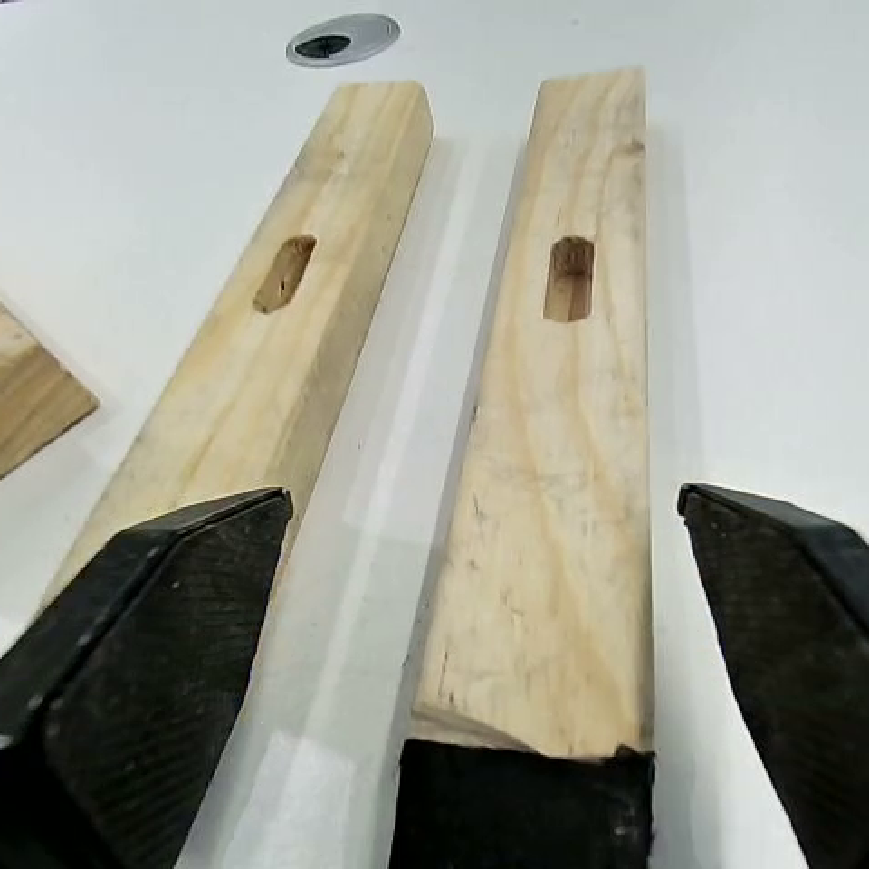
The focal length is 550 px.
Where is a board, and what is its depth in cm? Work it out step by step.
Position in the image: (247, 411)
Edges: (204, 323), (341, 402)
Apparent span = √((341 - 204)² + (402 - 323)²) = 158 px
True span ≈ 3.9 cm
Distance from the camera = focal length × true span / apparent span = 550 × 3.9 / 158 = 13.6 cm
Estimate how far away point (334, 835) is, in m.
0.096
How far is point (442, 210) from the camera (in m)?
0.194
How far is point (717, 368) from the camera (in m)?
0.143
